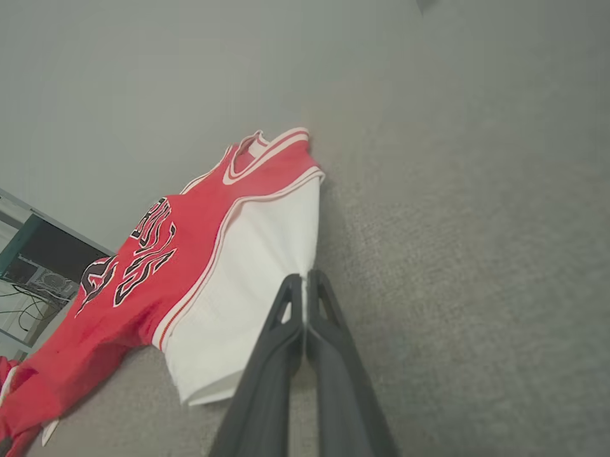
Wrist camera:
Judging by eye, the spot at pixel column 594, row 34 is 15.5 centimeters from the camera.
The estimated distance from the spot at pixel column 194, row 396 to the spot at pixel column 122, row 177 is 76.1 centimeters.
The camera sees the spot at pixel column 194, row 396 at a depth of 13.7 centimeters.
From the lens, the spot at pixel column 491, row 190 is about 13.3 centimeters away.
The spot at pixel column 594, row 34 and the spot at pixel column 145, row 64 are 66.9 centimeters apart.
The camera sees the spot at pixel column 122, row 177 at a depth of 75.8 centimeters.
